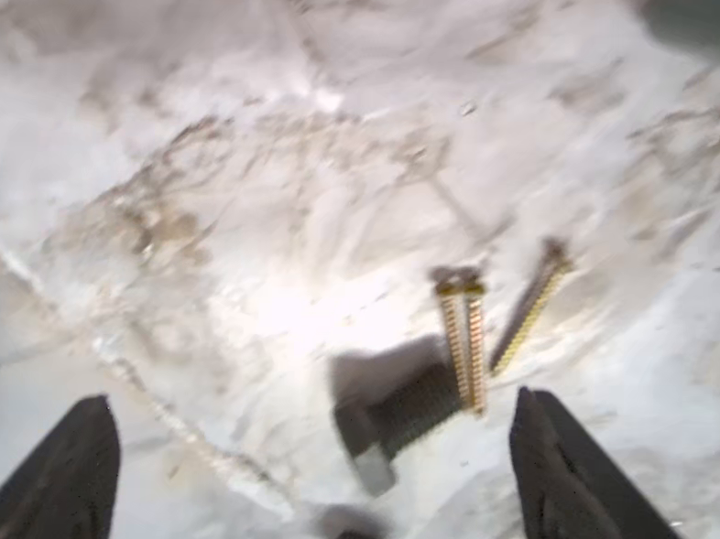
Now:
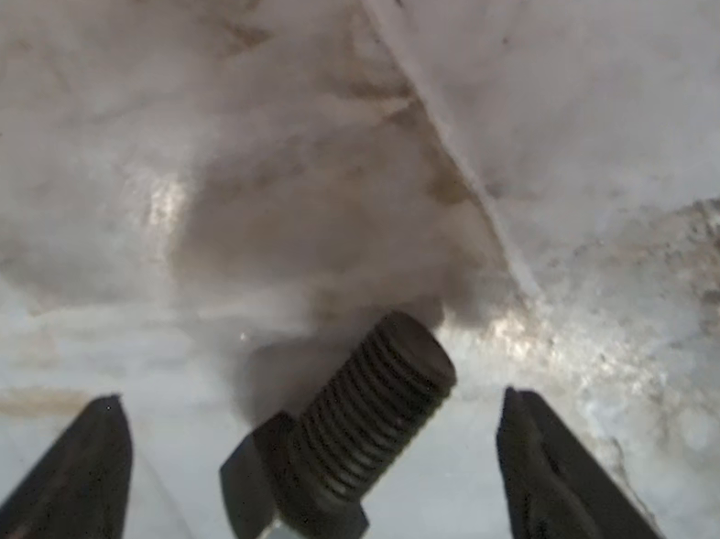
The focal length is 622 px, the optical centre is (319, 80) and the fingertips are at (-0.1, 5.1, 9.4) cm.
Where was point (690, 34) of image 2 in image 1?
[53, 97]
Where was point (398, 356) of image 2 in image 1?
out of view
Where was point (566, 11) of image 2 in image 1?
out of view
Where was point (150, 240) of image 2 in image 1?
out of view
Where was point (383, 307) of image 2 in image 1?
out of view
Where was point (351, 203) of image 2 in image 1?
out of view
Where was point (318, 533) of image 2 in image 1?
out of view
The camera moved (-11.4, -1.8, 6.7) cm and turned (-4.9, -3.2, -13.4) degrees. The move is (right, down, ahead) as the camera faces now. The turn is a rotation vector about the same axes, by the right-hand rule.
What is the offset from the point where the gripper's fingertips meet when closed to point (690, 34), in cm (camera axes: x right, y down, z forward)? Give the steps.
Match in image 1: (53, 97)
Lens distortion: small
Without the rotation = (53, 97) rotated by (4.9, 3.2, 13.4) degrees = (101, -13)
Shift in x = 101 − 690 = -589 px
Pixels from centre = 101 − 319 = -218 px
Depth = (focal length × move right − pixels from centre × move ahead) / shift = (622 × (-11.4) − (-218) × 6.7) / (-589) = (-7090.8 − (-1460.6)) / (-589) = -5630.2 / (-589) = 9.6 cm
Right of the camera = (x − centre x) × depth / focal length = (690 − 319) × 9.6 / 622 = 5.7 cm
Down from the camera = (y − centre y) × depth / focal length = (34 − 80) × 9.6 / 622 = -0.7 cm
Offset = (right, down, depth) − fingertips = (5.7, -0.7, 9.6) − (-0.1, 5.1, 9.4) = (5.8, -5.8, 0.2) cm
Would the fingertips close on that exact spot? no
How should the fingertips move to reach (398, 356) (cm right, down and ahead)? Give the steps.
Match in image 1: out of view, so can't triangulate
Depth ≈ 9.9 cm
Right of the camera ≈ 1.3 cm
Down from the camera ≈ 4.1 cm
Offset = (right, down, depth) − fingertips = (1.3, 4.1, 9.9) − (-0.1, 5.1, 9.4) = (1.4, -1.0, 0.5) cm
Would the fingertips close on that exact spot? maybe
